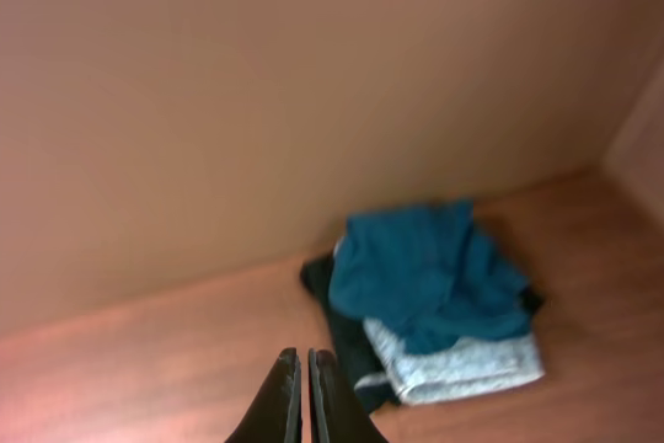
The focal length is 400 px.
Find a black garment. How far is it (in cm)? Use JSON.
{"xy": [358, 361], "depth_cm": 55.5}
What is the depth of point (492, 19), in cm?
43.3
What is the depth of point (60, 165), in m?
0.484
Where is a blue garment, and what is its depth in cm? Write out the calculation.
Location: (423, 276)
Edge pixels: (330, 294), (511, 265)
Size in the image = √((511 − 330)² + (294 − 265)²) = 183 px
True size ≈ 25.5 cm
Distance from the camera = focal length × true size / size in the image = 400 × 25.5 / 183 = 55.7 cm
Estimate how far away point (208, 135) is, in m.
0.491
